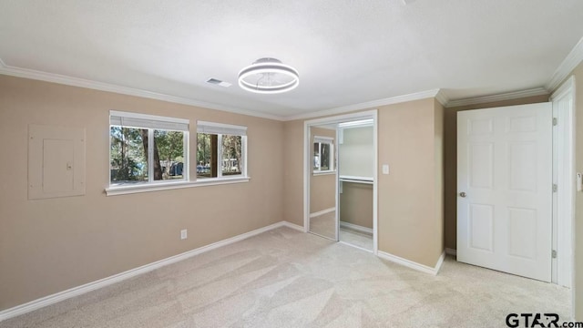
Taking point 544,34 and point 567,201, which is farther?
point 567,201

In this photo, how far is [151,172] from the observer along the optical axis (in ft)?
9.87

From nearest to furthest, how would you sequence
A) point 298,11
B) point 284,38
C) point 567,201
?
1. point 298,11
2. point 284,38
3. point 567,201

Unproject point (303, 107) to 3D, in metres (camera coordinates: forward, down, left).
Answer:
(3.71, -0.94, -0.20)

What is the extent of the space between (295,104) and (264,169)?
1467 millimetres

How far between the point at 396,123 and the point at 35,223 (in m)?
4.21

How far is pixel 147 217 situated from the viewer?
289 cm

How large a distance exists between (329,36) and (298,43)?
230 millimetres

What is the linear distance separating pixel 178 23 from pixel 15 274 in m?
2.77

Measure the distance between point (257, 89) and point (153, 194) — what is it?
6.68 ft

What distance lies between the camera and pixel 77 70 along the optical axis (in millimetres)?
2168

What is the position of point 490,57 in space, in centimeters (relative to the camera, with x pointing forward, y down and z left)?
(187, -88, -165)

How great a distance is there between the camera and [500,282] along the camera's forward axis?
2.59m

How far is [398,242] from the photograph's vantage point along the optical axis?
312 centimetres

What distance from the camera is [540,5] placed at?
1220 millimetres

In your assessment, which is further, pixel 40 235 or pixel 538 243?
pixel 538 243

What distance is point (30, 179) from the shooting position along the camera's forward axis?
2.18m

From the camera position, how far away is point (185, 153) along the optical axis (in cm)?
332

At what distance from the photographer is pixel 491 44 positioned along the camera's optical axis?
165 cm

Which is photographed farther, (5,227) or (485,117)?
(485,117)

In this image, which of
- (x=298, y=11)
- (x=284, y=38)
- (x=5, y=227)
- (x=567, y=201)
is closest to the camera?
(x=298, y=11)

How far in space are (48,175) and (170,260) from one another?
165cm

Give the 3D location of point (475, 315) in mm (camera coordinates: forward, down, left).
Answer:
(2047, 1375, -1672)
